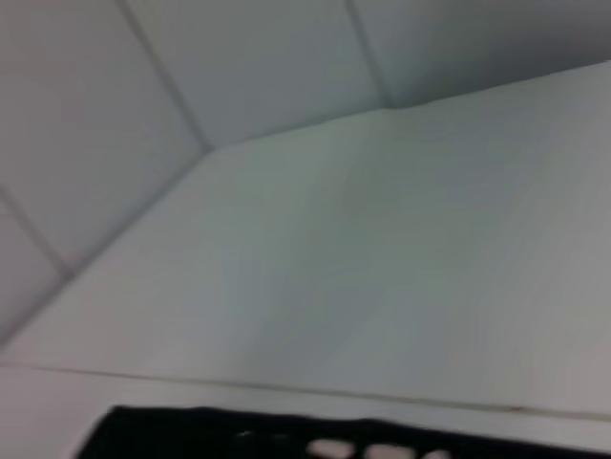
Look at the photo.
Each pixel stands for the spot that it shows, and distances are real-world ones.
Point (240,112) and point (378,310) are 65.6 cm apart.
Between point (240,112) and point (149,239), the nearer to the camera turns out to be point (149,239).
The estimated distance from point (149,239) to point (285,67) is 36.5 cm.
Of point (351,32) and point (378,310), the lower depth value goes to point (378,310).
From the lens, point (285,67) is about 97.7 cm away.
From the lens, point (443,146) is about 76.2 cm away.
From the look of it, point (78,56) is 94.6 cm from the camera.
